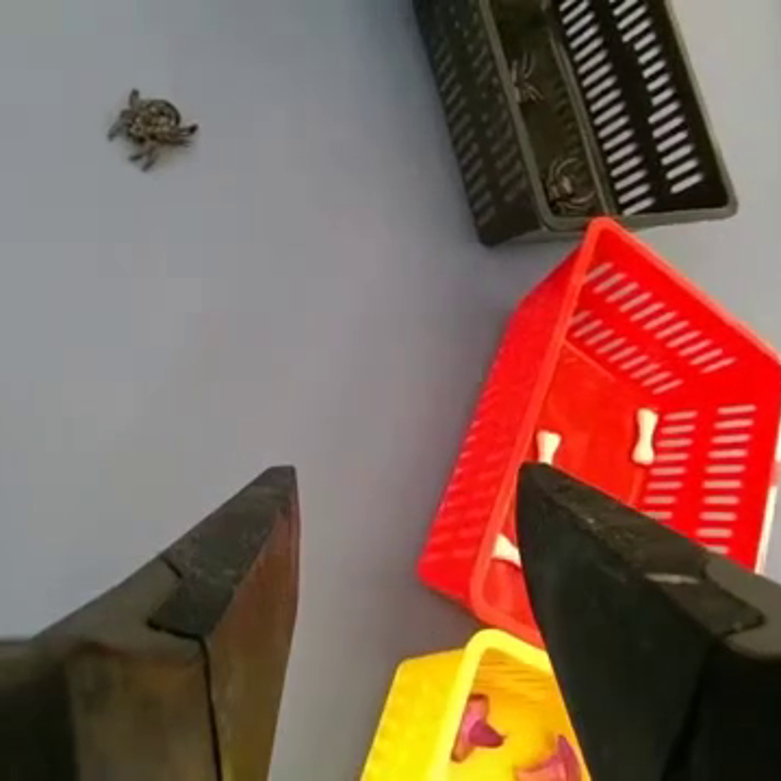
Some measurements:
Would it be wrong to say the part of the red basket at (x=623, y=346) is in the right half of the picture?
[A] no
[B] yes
[A]
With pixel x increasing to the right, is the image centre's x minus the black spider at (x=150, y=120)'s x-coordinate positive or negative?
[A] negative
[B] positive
[B]
